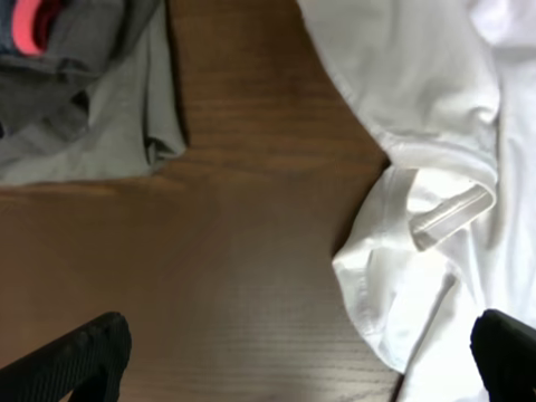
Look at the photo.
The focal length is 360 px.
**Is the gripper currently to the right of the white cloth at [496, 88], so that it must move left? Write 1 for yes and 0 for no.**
0

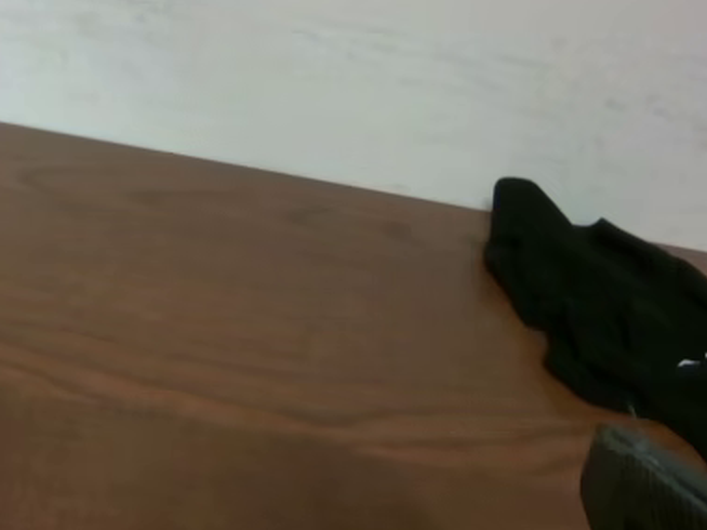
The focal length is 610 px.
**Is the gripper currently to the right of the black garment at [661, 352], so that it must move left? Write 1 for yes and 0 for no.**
0

